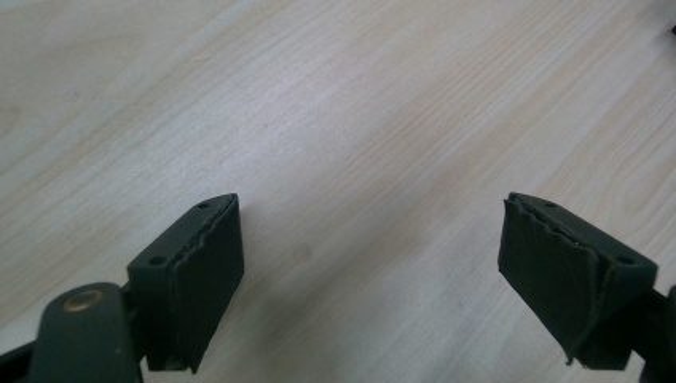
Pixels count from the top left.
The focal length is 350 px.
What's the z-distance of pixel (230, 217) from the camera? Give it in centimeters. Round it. 8
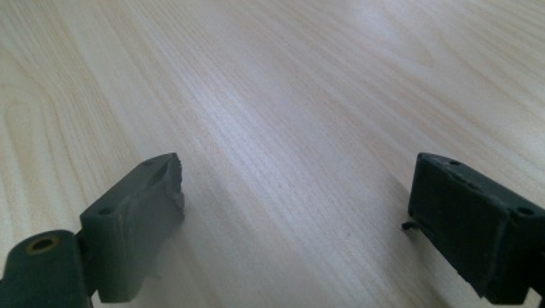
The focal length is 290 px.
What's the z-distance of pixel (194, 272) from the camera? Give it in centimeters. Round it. 9
